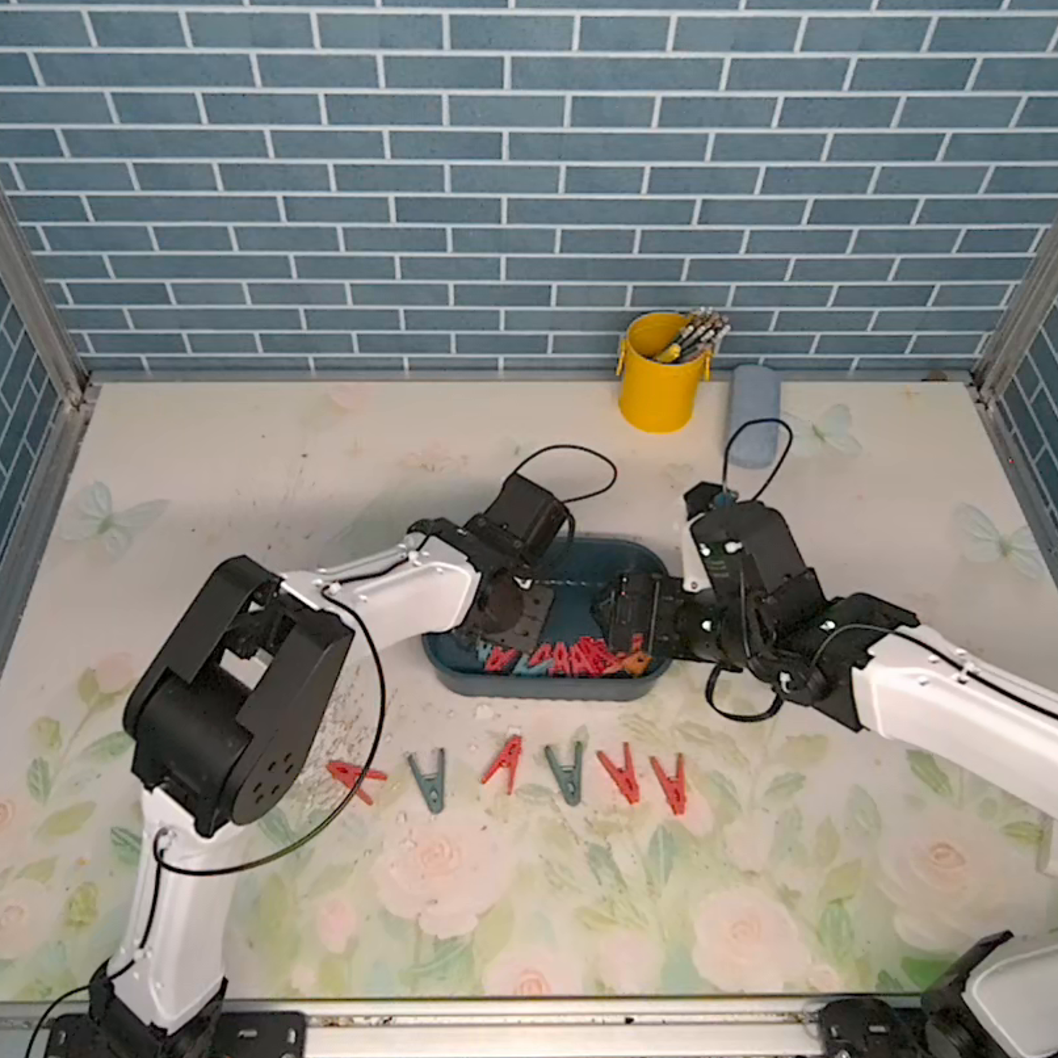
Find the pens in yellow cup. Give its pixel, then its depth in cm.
(697, 339), 105.4 cm
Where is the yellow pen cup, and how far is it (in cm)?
(659, 391), 114.8 cm
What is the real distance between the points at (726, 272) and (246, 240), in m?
0.563
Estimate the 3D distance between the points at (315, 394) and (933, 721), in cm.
86.1
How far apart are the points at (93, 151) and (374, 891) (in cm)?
79.3
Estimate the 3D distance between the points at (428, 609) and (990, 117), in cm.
79.3
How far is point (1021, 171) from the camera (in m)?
1.044
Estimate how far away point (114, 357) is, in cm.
125.0
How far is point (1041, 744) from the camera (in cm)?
50.8
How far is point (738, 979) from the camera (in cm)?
79.9
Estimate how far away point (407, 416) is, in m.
1.209
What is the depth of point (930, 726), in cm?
56.8
